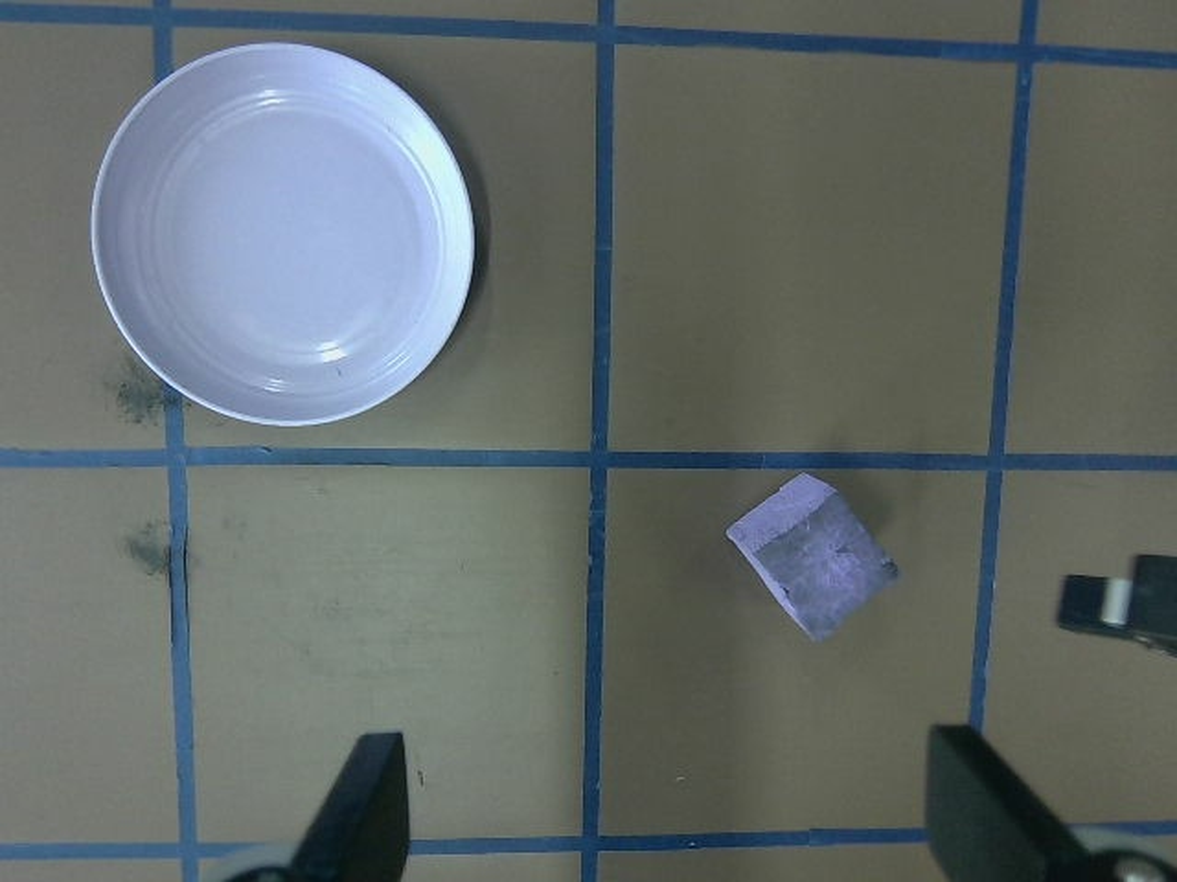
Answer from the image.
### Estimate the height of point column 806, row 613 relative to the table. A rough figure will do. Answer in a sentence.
Its height is 6 cm.

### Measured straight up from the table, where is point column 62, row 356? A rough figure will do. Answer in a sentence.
Its height is 0 cm.

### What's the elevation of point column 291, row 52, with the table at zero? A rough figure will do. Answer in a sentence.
Its height is 2 cm.

